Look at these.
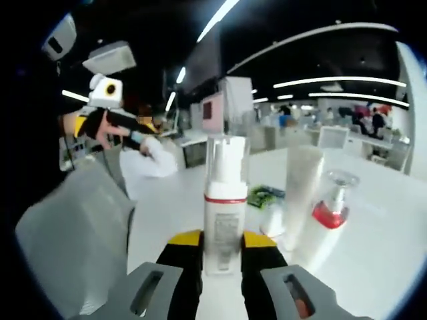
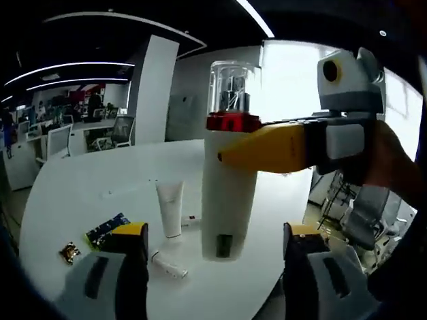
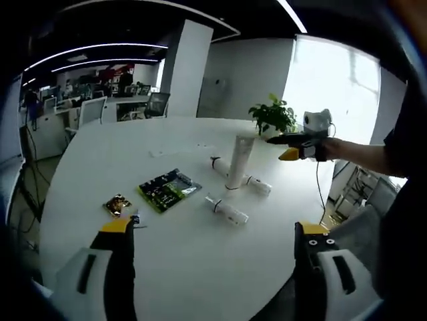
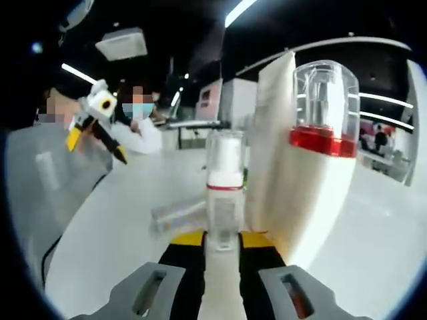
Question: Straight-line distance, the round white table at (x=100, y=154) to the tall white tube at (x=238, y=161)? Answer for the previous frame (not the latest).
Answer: 54.5cm

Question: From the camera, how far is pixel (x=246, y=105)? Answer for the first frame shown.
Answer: 434.8cm

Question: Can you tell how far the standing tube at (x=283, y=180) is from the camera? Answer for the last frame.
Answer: 8.1cm

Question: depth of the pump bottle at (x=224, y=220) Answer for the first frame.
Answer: 8.7cm

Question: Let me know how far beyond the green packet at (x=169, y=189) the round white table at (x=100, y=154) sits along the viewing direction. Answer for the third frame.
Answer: 6.6cm

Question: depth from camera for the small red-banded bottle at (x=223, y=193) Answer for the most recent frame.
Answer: 9.8cm

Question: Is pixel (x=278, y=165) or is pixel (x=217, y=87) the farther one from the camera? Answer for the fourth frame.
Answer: pixel (x=217, y=87)

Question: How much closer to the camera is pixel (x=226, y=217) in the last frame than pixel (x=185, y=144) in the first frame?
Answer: 58.7cm

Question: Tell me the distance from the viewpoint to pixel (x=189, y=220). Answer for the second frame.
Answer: 38.8cm

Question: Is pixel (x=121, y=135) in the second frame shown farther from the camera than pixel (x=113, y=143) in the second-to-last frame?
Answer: yes

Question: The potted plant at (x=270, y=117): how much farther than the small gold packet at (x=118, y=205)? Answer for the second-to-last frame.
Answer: 69.1cm

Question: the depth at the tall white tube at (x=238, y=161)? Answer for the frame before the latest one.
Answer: 34.4cm

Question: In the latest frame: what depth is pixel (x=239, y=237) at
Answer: 10.0cm

